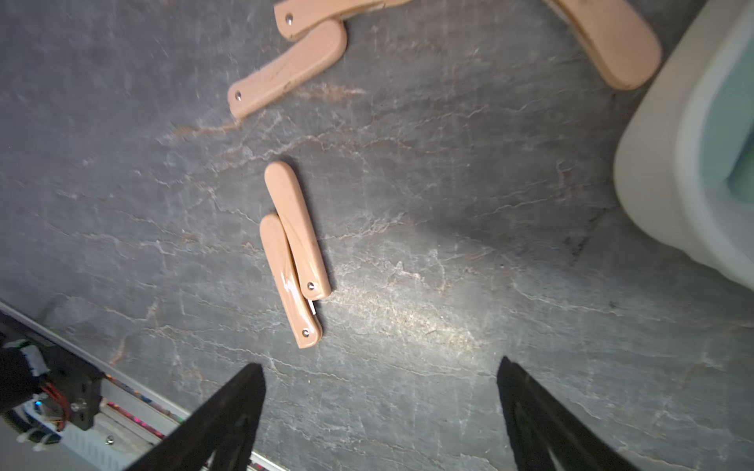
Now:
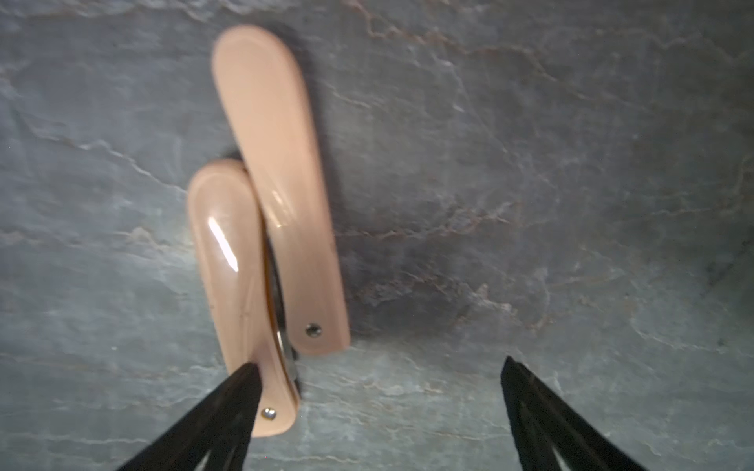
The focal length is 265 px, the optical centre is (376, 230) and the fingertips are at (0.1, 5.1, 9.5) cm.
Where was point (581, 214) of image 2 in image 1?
[448, 214]
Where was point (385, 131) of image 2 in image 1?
[335, 187]
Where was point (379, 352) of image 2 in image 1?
[349, 304]
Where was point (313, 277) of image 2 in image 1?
[307, 259]
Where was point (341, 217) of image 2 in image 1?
[321, 230]
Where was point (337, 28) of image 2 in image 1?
[311, 150]
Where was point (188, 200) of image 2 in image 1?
[260, 231]
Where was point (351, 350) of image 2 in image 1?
[334, 302]
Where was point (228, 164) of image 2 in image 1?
[272, 215]
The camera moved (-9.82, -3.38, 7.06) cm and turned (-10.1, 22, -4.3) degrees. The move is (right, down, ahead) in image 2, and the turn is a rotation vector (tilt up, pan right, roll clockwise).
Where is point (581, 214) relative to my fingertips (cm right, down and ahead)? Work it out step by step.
In image 1: (448, 214)
Lens distortion: small
Corrected for the turn = (448, 214) rotated by (10.1, -22, 4.3) degrees = (347, 168)
Disparity in x = 347 − 581 = -234 px
Pixels from centre = 347 − 376 = -29 px
Depth = (focal length × move right − pixels from centre × move ahead) ÷ disparity = (265 × (-9.82) − (-29) × 7.06) ÷ (-234) = (-2602.3 − (-204.74)) ÷ (-234) = -2397.56 ÷ (-234) = 10.2 cm
Right of the camera = (x − centre x) × depth ÷ focal length = (581 − 376) × 10.2 ÷ 265 = 7.9 cm
Down from the camera = (y − centre y) × depth ÷ focal length = (214 − 230) × 10.2 ÷ 265 = -0.6 cm
From the fingertips = (right, down, depth) − fingertips = (7.9, -0.6, 10.2) − (0.1, 5.1, 9.5) = (7.8, -5.7, 0.7) cm
Is that point where the fingertips would close? no
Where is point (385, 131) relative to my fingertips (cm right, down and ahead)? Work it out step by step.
In image 1: (335, 187)
Lens distortion: small
Corrected for the turn = (335, 187) rotated by (10.1, -22, 4.3) degrees = (219, 118)
Disparity in x = 219 − 385 = -166 px
Pixels from centre = 219 − 376 = -157 px
Depth = (focal length × move right − pixels from centre × move ahead) ÷ disparity = (265 × (-9.82) − (-157) × 7.06) ÷ (-166) = (-2602.3 − (-1108.42)) ÷ (-166) = -1493.88 ÷ (-166) = 9.0 cm
Right of the camera ≈ 0.3 cm
Down from the camera ≈ -3.1 cm
From the fingertips = (right, down, depth) − fingertips = (0.3, -3.1, 9.0) − (0.1, 5.1, 9.5) = (0.2, -8.2, -0.5) cm
Is that point where the fingertips would close? no
